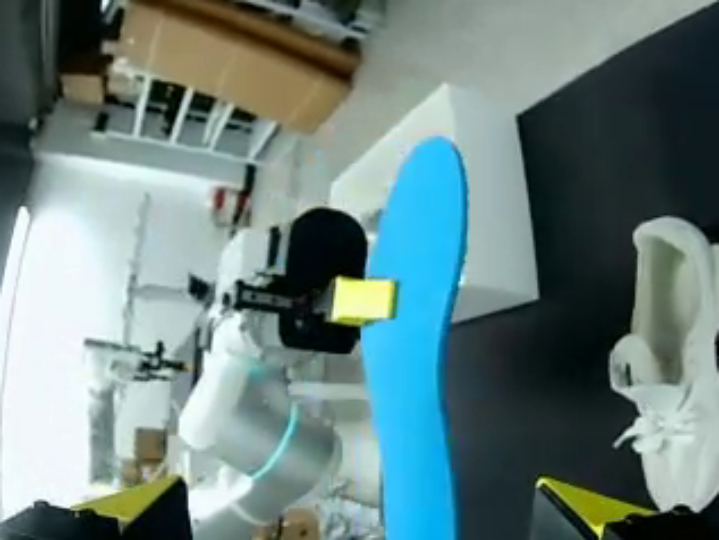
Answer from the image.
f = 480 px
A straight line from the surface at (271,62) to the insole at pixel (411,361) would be 3.4 metres long.
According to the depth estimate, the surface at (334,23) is 3.3 metres from the camera.
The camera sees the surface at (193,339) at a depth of 2.8 metres.
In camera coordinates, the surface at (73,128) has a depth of 4.5 metres.
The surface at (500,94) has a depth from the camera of 2.0 metres.
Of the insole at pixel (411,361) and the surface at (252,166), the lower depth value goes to the insole at pixel (411,361).
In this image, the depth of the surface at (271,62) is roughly 3.2 metres.
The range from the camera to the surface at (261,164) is 5.4 metres.
